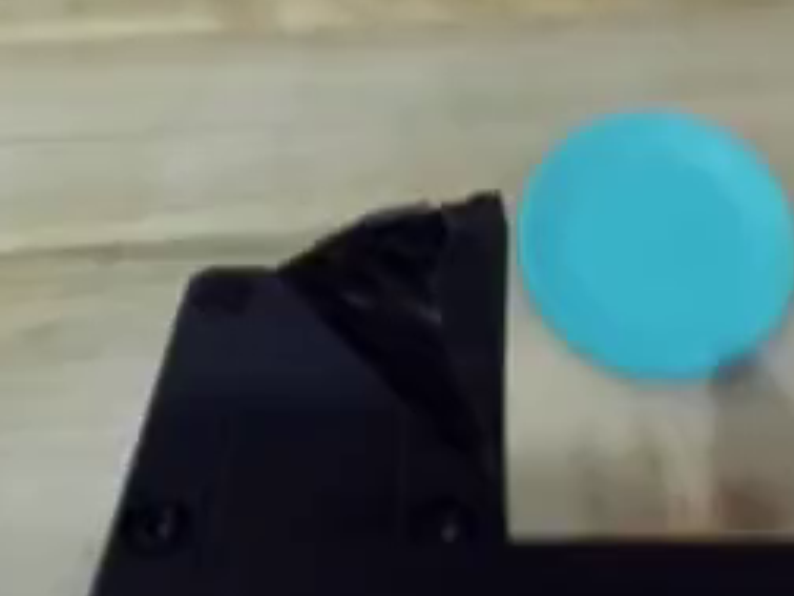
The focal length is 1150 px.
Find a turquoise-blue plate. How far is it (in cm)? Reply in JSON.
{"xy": [653, 222], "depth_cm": 47.8}
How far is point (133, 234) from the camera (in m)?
0.46
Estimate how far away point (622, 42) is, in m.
0.51
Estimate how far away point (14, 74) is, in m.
0.49
